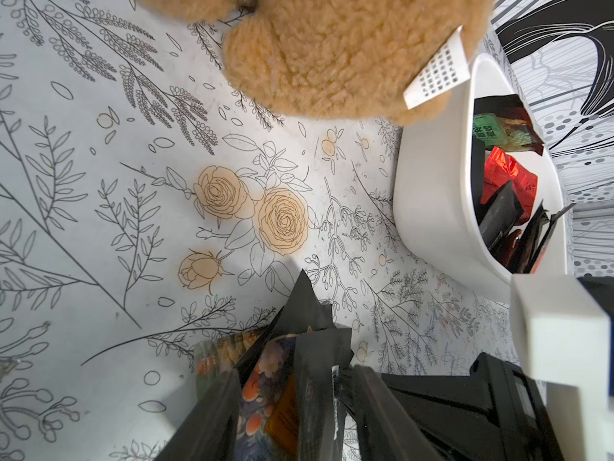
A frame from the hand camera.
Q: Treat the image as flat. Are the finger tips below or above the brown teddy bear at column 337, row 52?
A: Below
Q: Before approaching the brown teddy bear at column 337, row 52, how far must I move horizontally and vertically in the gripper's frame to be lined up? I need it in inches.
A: Right 0.8 in, then up 4.0 in
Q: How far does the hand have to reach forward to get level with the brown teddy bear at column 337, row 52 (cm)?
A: About 6.7 cm
